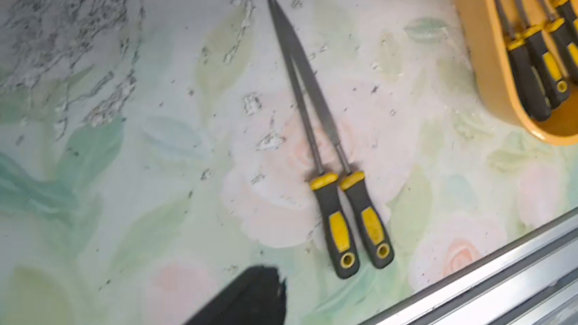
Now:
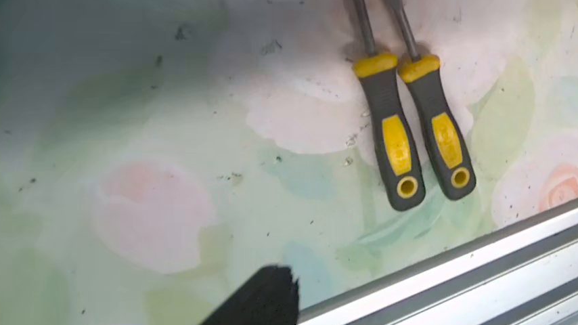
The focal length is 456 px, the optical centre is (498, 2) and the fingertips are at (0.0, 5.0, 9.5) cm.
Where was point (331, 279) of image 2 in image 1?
out of view
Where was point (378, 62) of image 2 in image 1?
[325, 179]
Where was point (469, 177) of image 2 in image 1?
[389, 250]
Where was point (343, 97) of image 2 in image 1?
[303, 206]
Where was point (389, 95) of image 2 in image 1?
[333, 199]
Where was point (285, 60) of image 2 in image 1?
[267, 185]
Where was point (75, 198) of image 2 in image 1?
[132, 292]
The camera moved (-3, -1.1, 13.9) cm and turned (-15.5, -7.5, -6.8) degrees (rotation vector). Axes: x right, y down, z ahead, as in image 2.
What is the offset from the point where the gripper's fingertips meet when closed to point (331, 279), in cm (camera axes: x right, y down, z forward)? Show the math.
Match in image 1: out of view, so can't triangulate
Depth ~ 18.7 cm
Right of the camera ~ -6.9 cm
Down from the camera ~ 10.6 cm
From the fingertips = (right, down, depth) - fingertips = (-6.9, 10.6, 18.7) - (0.0, 5.0, 9.5) = (-6.9, 5.6, 9.2) cm
Between the fingers? no
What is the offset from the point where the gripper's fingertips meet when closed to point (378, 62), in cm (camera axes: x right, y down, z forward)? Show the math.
Match in image 1: (325, 179)
Lens distortion: small, but non-square pixels can throw off triangulation
Depth ~ 17.1 cm
Right of the camera = (x - centre x) * depth / focal length = (378 - 498) * 17.1 / 456 = -4.5 cm
Down from the camera = (y - centre y) * depth / focal length = (62 - 2) * 17.1 / 456 = 2.2 cm
From the fingertips = (right, down, depth) - fingertips = (-4.5, 2.2, 17.1) - (0.0, 5.0, 9.5) = (-4.5, -2.8, 7.6) cm
Between the fingers? no
